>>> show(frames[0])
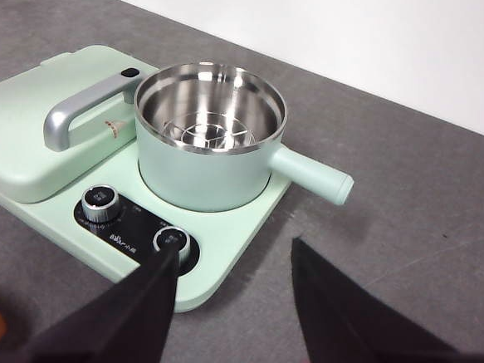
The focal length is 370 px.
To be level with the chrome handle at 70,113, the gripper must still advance 0.256 metres.
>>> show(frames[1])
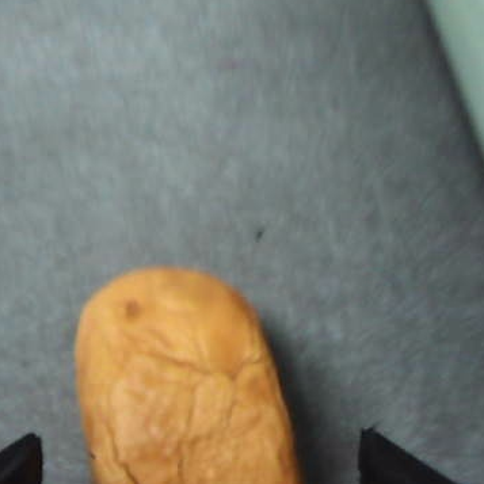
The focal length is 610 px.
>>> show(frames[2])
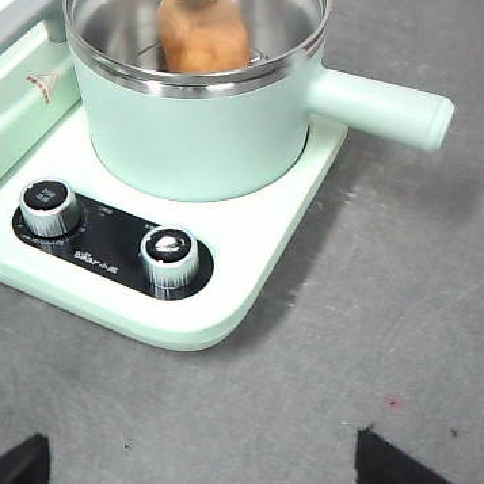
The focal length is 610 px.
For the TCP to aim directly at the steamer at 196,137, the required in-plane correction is 0.002 metres to the left and 0.035 metres up.
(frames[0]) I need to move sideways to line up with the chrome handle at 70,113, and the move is 0.160 metres to the left.
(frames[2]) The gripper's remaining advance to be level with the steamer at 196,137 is 0.258 metres.
